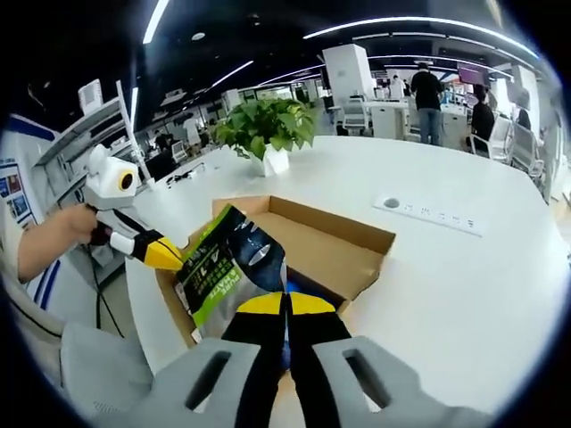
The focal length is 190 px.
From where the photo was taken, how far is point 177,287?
29.4 centimetres

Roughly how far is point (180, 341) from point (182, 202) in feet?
2.08

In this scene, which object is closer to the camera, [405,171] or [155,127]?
[405,171]

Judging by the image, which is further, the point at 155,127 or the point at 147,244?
the point at 155,127

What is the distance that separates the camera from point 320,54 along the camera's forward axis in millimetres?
4211

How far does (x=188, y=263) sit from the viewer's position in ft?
0.66

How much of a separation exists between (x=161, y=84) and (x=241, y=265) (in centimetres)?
569.1

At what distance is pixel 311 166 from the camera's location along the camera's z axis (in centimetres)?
70.2

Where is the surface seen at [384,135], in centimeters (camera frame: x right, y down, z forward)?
(156.7, -119.7, 253.5)

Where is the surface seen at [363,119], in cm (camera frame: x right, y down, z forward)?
(127.8, -151.2, 263.9)

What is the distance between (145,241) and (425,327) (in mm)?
371

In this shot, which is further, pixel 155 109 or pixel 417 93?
pixel 155 109

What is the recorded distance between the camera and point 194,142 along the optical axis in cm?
481.1

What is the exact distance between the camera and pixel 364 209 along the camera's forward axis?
41.2cm

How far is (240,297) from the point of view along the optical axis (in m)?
0.14

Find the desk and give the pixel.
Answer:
[446, 285]

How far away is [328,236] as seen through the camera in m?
0.35

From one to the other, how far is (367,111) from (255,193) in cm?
290.1
